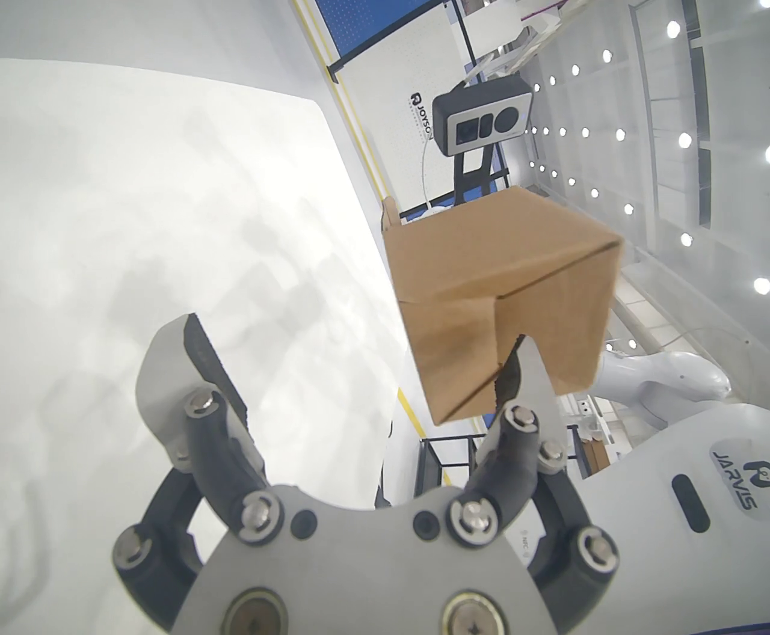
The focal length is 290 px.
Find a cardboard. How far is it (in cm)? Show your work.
Position in the image: (498, 267)
Edge pixels: (402, 313), (618, 267)
Span in pixels = sqrt((618 - 402)**2 + (313 - 267)**2) = 221 px
True span ~ 7.9 cm
Depth = focal length * true span / span in pixels = 290 * 7.9 / 221 = 10.4 cm
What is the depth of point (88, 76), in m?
0.193
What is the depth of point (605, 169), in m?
4.579
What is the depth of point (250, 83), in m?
1.414
